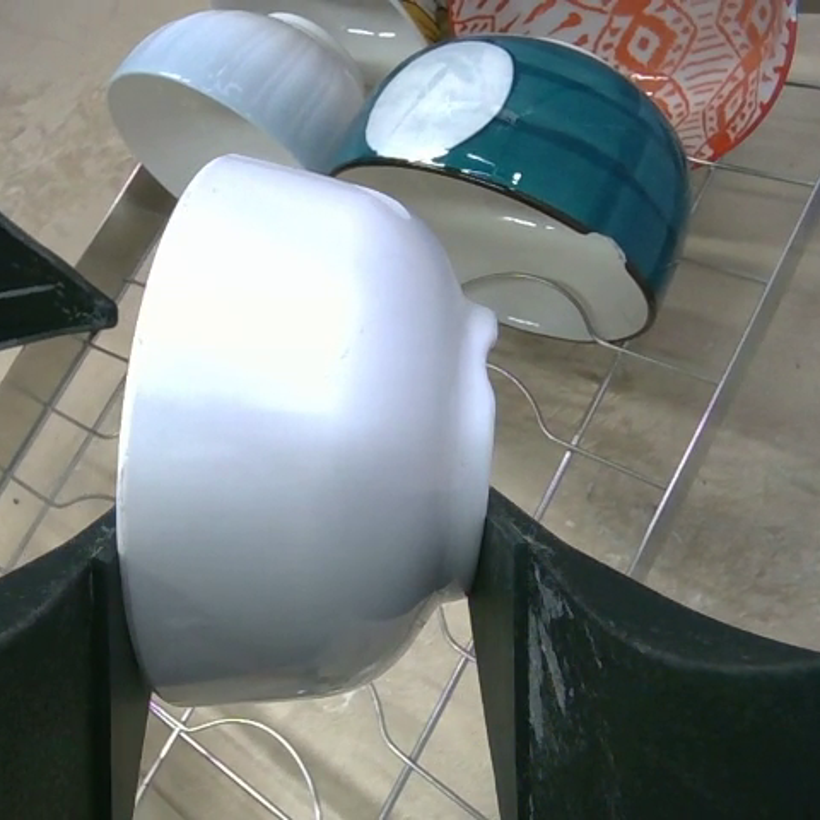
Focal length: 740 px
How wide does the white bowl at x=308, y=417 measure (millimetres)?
~57 mm.
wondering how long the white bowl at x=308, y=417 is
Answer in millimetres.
~85 mm.
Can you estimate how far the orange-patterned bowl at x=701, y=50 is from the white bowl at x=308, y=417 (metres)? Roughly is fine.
~0.24 m.
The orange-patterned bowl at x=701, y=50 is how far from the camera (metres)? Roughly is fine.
~0.25 m.
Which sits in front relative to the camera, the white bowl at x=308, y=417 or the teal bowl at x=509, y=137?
The white bowl.
